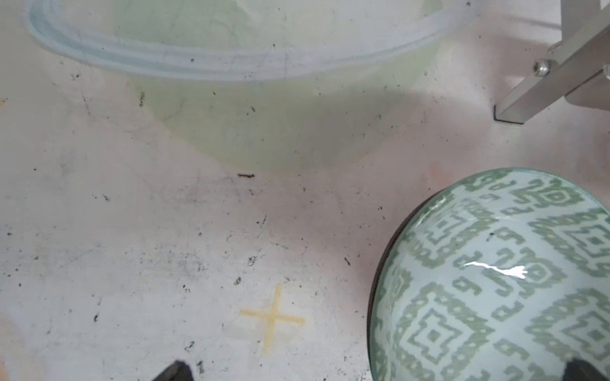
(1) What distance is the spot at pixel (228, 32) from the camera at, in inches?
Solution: 9.3 in.
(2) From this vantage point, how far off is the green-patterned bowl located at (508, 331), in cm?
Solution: 18.0 cm.
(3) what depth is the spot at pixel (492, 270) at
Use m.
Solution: 0.185 m.
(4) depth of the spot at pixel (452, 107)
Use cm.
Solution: 22.2 cm.
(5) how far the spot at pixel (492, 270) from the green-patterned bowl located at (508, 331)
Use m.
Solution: 0.029 m.
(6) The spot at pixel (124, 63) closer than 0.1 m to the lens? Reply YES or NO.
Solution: NO.
